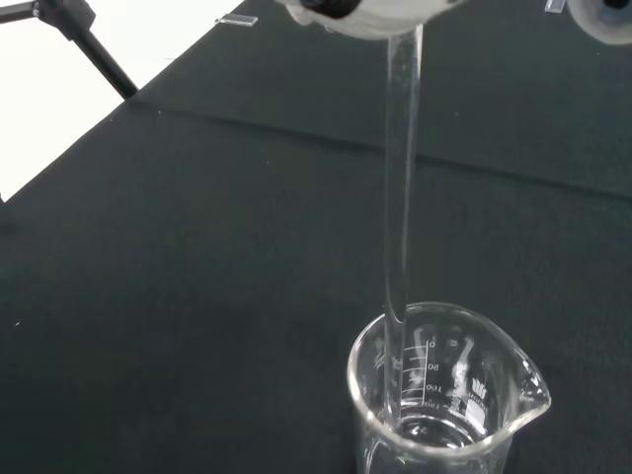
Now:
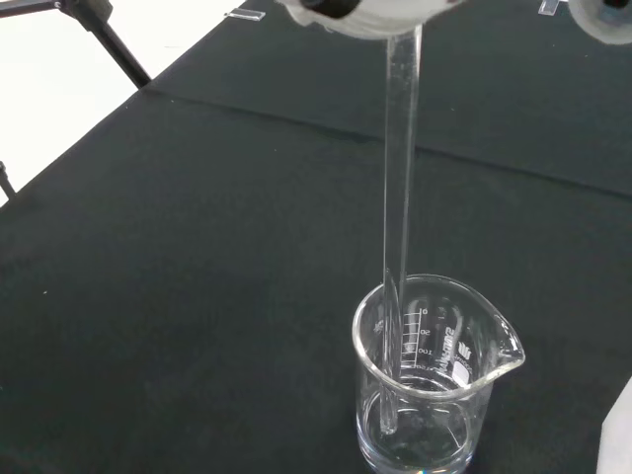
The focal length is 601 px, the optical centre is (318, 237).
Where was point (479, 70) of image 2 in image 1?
[484, 73]
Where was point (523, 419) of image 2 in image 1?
[547, 462]
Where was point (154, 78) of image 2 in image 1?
[141, 88]
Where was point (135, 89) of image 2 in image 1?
[121, 100]
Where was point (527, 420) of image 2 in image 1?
[551, 463]
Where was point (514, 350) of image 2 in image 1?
[538, 392]
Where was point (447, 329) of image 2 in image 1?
[459, 364]
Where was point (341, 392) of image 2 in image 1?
[340, 433]
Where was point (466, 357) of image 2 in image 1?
[481, 396]
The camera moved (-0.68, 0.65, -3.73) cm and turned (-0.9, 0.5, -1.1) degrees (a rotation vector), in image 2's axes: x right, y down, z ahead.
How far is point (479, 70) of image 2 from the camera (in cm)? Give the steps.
Match in image 1: (484, 73)
Lens distortion: small
Without the rotation = (484, 73) rotated by (0.9, -0.5, 1.1) degrees = (482, 66)
Disparity in y = 66 - 70 = -4 px, too small to triangulate
Estimated depth ≈ 61.1 cm
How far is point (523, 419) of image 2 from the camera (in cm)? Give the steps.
Match in image 1: (547, 462)
Lens distortion: small
Without the rotation = (547, 462) rotated by (0.9, -0.5, 1.1) degrees = (535, 455)
Disparity in y = 455 - 419 = 36 px
Pixels from centre = 455 - 237 = 218 px
Depth = (focal length * move down - pixels from centre * move ahead) / disparity = (601 * 0.65 - 218 * (-3.73)) / 36 = (390.65 - (-813.14)) / 36 = 1203.79 / 36 = 33.4 cm
